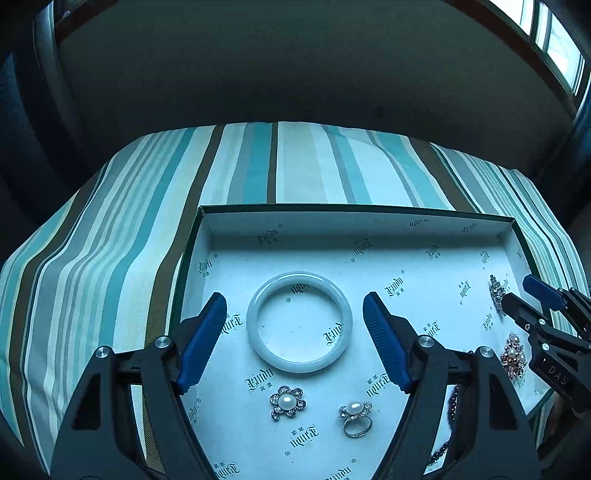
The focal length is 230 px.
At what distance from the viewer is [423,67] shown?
1.238 ft

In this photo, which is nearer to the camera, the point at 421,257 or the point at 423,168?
the point at 421,257

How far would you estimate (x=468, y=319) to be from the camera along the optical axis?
0.145 meters

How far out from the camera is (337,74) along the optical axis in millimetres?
421

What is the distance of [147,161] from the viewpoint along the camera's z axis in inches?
10.29

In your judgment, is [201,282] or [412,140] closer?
[201,282]

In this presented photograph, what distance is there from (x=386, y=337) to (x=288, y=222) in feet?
0.356

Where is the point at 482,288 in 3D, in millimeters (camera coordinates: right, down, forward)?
(182, 48, 161)

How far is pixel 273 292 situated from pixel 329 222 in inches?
2.58

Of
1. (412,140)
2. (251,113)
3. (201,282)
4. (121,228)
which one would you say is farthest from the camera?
(251,113)

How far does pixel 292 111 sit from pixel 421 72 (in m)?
0.359

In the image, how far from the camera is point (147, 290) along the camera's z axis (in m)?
0.150

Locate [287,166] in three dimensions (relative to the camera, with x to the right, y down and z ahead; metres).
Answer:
(-0.008, -0.081, 0.243)

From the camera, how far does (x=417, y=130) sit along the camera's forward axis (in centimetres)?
54.1

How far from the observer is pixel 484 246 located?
189 mm

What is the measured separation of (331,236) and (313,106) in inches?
17.90

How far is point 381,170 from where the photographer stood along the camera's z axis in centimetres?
24.3
